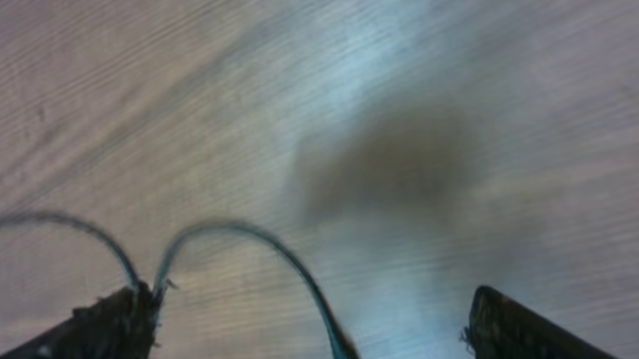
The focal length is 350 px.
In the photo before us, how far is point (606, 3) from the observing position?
15.1 cm

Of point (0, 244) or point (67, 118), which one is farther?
point (0, 244)

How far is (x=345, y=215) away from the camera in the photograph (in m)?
0.20

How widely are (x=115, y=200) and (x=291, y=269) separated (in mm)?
127

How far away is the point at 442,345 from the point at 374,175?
0.11m

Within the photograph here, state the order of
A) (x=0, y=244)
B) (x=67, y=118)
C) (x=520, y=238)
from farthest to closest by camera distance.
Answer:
(x=0, y=244) > (x=67, y=118) > (x=520, y=238)

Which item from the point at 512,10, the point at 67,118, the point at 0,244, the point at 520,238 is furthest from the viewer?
the point at 0,244

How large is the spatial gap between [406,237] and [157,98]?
0.17 metres

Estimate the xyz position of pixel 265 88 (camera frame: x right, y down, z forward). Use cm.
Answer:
(-3.0, -5.0, 19.0)

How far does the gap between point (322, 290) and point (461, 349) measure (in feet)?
0.29

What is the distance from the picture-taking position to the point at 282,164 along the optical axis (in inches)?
7.79

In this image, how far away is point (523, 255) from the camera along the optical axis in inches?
7.17

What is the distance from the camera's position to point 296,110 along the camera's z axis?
0.622 feet

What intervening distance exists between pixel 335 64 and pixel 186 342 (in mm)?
212

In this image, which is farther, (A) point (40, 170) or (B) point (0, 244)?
(B) point (0, 244)

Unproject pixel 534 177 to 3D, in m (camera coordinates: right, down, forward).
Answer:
(0.108, -0.001, 0.173)

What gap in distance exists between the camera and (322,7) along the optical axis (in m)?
0.17

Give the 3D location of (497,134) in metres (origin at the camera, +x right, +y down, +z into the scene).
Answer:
(0.089, -0.023, 0.172)

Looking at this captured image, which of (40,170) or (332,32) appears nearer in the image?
(332,32)

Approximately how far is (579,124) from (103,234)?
29.0 centimetres

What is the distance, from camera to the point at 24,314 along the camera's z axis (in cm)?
26.9

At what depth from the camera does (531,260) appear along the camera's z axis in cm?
18.2

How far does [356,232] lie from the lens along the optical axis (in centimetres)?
19.8
